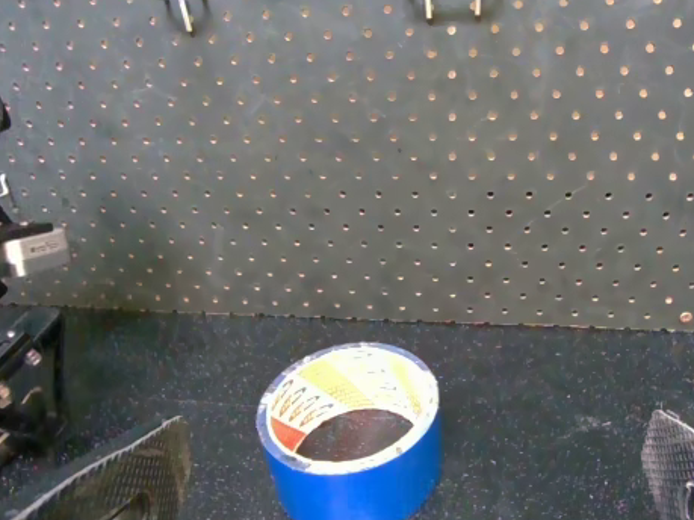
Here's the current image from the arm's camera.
Question: Is the tape roll left or right of the gripper, and by how much? I need it in meters.
Answer: left 0.030 m

Question: From the tips of the fingers, how far forward along the approach axis is the tape roll? I need it in meters.
Answer: approximately 0.080 m

